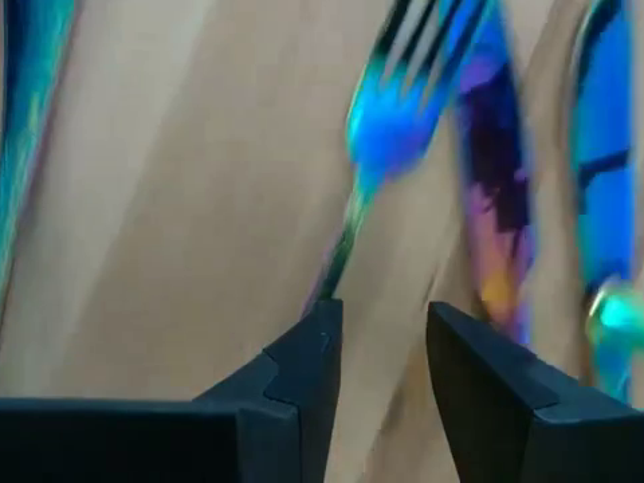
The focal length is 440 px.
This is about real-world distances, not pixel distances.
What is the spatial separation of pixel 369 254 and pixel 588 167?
0.068 meters

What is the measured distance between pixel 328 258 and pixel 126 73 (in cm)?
7.0

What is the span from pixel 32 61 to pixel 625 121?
0.527ft

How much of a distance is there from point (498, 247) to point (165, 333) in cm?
9.2

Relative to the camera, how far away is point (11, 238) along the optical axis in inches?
4.45

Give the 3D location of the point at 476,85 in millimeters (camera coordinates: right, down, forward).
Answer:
(43, -43, 118)

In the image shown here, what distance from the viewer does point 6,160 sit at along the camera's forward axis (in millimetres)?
113

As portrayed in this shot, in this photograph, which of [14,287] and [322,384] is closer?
[322,384]

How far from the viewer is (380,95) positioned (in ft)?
0.383

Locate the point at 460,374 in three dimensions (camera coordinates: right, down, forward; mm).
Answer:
(26, 25, 79)

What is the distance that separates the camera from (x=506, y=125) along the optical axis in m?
0.118

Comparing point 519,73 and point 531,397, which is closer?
point 531,397

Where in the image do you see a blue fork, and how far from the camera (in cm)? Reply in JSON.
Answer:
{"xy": [381, 121], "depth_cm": 11.7}

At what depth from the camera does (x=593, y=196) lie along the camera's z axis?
4.70 inches

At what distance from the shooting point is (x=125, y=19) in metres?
0.114

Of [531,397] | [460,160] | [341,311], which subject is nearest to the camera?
[531,397]

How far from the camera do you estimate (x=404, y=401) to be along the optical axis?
0.117 metres

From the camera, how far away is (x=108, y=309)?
114 millimetres
